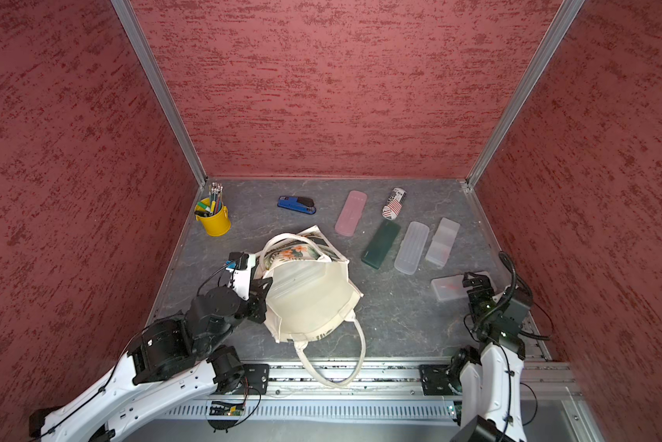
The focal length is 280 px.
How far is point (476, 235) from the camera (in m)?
1.063
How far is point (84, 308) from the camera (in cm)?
66.2
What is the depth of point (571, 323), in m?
0.768
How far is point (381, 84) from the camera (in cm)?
92.5
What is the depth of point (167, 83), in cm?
93.5
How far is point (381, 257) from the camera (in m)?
0.994
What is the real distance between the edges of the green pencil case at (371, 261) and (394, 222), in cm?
18.4
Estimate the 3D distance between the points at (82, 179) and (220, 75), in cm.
49.5
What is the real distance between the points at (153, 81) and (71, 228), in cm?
52.5
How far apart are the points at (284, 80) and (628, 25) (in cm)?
85.5
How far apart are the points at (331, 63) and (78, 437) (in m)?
0.992
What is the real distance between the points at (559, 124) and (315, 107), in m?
0.740
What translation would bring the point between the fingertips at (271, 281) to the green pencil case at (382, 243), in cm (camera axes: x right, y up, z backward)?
33.7, 4.3, -36.6
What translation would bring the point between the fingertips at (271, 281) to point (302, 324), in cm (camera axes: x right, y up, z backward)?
6.6, -14.6, -10.6
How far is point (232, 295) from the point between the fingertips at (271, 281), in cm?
19.3
